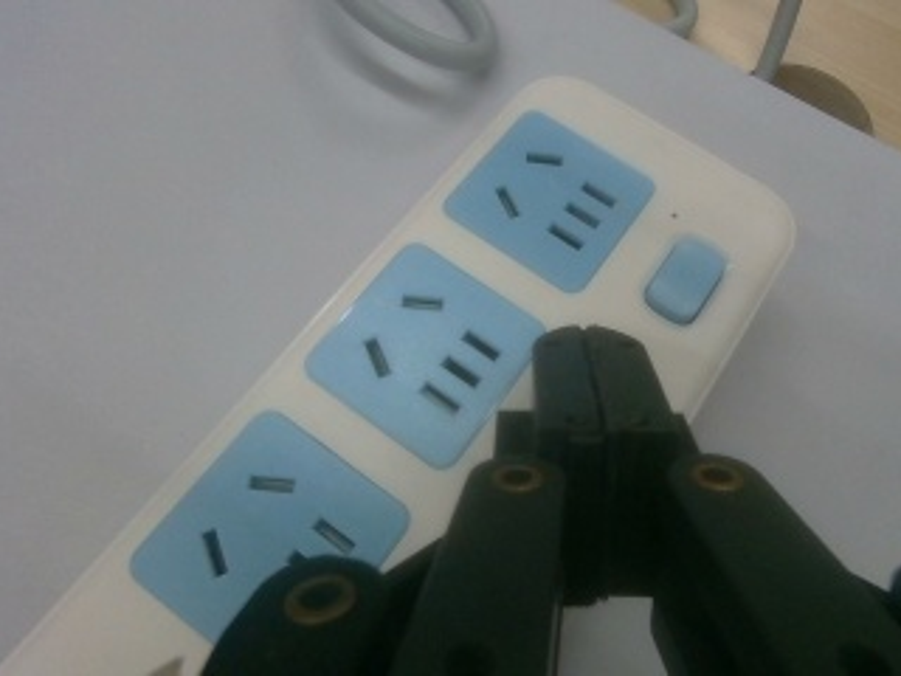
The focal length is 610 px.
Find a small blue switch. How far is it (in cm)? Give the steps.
Location: (685, 283)
Edges: (663, 266), (708, 295)
Apparent size = sqrt((708 - 663)**2 + (295 - 266)**2) = 54 px
Real size ~ 1.1 cm
Distance from the camera = focal length * real size / apparent size = 610 * 1.1 / 54 = 12.4 cm
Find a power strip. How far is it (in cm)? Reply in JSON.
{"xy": [584, 223], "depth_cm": 12.8}
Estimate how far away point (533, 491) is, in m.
0.07
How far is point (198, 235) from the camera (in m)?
0.15
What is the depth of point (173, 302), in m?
0.15
